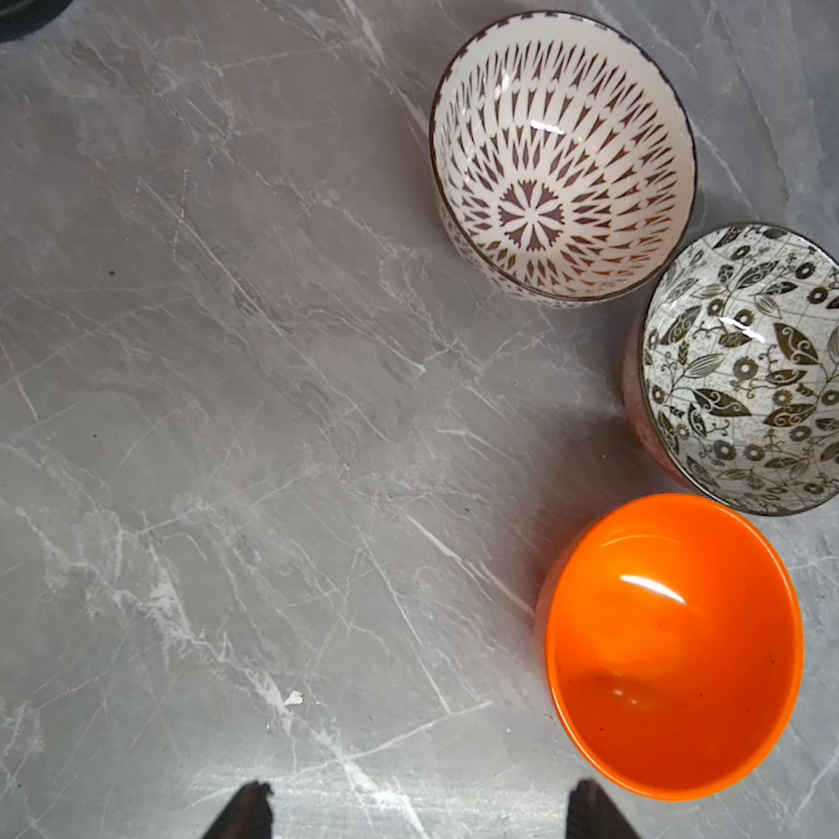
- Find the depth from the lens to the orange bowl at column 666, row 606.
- 26.2 centimetres
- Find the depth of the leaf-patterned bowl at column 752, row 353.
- 28.7 centimetres
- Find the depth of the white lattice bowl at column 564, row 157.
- 27.4 centimetres
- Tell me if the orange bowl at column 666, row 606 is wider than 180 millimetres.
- No
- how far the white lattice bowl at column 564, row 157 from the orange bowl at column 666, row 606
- 20.3 centimetres
